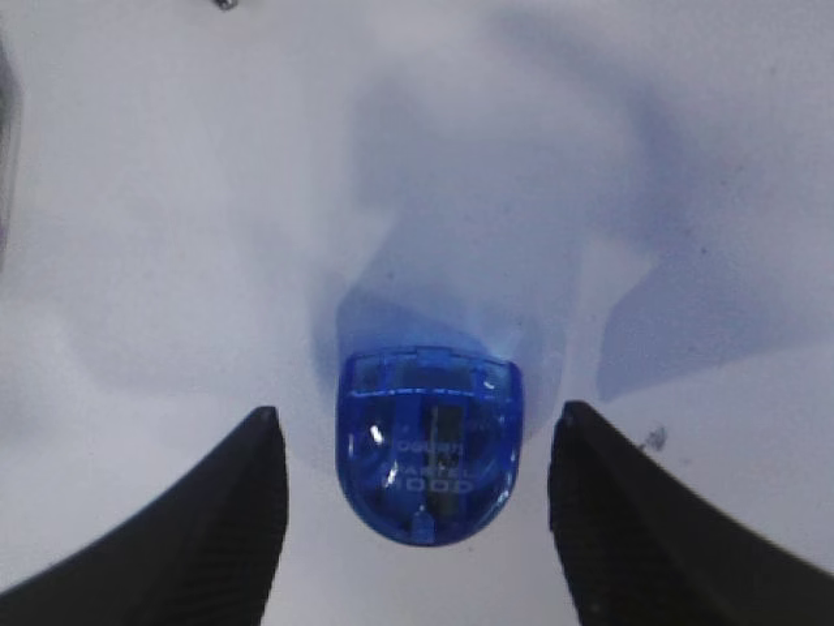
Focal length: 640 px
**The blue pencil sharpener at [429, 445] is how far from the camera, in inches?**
4.9in.

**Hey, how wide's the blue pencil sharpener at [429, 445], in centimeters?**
3.6cm.

